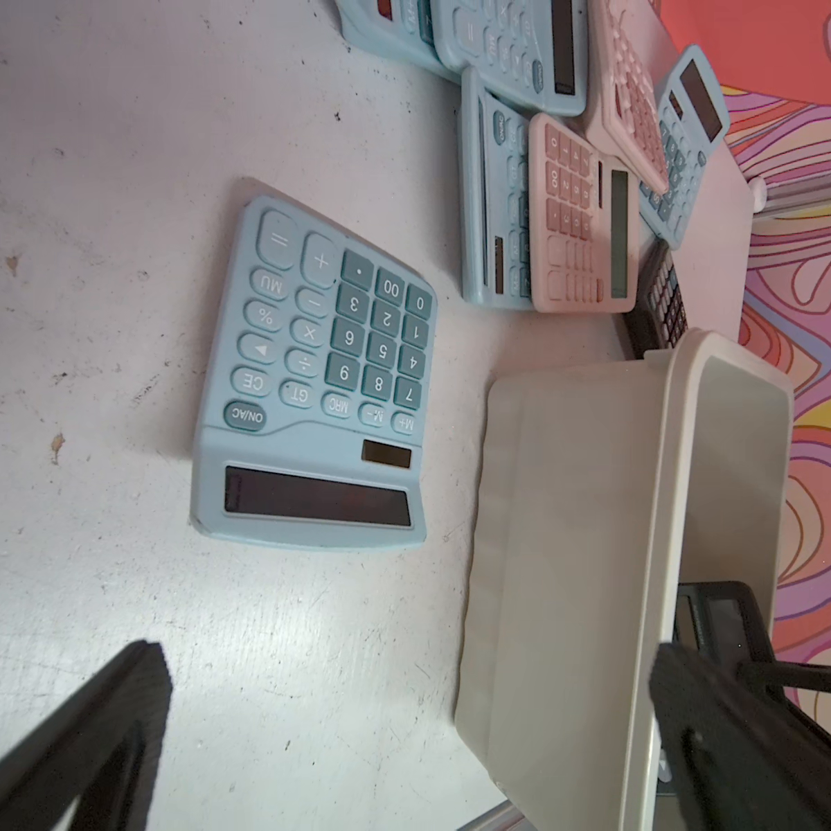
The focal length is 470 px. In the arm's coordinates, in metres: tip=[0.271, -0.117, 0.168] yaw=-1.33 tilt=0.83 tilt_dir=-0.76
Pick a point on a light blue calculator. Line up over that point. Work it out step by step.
Light blue calculator: pixel (494, 128)
Spot straight below the gripper: (235, 537)
Offset right in the image: about 0.164 m
Offset up in the image: about 0.199 m
Image right, in the arm's axes = (cos(yaw), sin(yaw)) = (cos(-1.33), sin(-1.33)) = (0.238, -0.971)
Image up, in the arm's axes = (-sin(yaw), cos(yaw)) = (0.971, 0.238)
Move = offset right * image right + offset up * image up = 0.164 * (0.238, -0.971) + 0.199 * (0.971, 0.238) = (0.232, -0.112) m
Goal = tip + move = (0.271, -0.117) + (0.232, -0.112) = (0.503, -0.229) m
Length of the move = sqrt(0.232^2 + (-0.112)^2) = 0.258 m
Lined up to begin with (within 0.02 m)? 0.258 >= 0.02, so no
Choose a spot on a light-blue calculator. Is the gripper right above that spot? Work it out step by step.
Light-blue calculator: pixel (522, 41)
Spot straight below the gripper: (235, 537)
Offset right in the image: about 0.184 m
Offset up in the image: about 0.253 m
Image right, in the arm's axes = (cos(yaw), sin(yaw)) = (cos(-1.33), sin(-1.33)) = (0.238, -0.971)
Image up, in the arm's axes = (-sin(yaw), cos(yaw)) = (0.971, 0.238)
Move = offset right * image right + offset up * image up = 0.184 * (0.238, -0.971) + 0.253 * (0.971, 0.238) = (0.289, -0.118) m
Goal = tip + move = (0.271, -0.117) + (0.289, -0.118) = (0.560, -0.235) m
Length of the move = sqrt(0.289^2 + (-0.118)^2) = 0.312 m
Lined up (within 0.02 m)? 0.312 >= 0.02, so no
